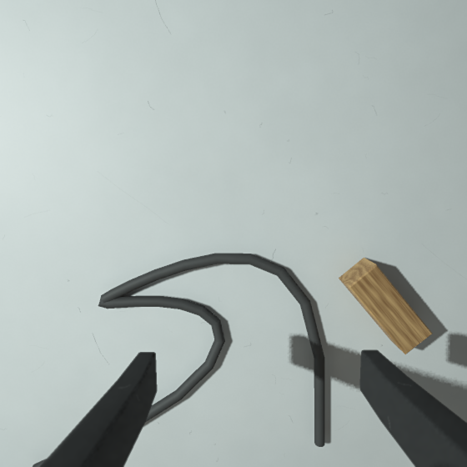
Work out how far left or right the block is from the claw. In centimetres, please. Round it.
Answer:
7 centimetres to the right
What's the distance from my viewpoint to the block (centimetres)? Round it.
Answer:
19 centimetres
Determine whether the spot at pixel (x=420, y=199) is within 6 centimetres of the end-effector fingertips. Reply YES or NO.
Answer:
NO
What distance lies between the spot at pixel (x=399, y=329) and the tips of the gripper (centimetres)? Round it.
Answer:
10 centimetres
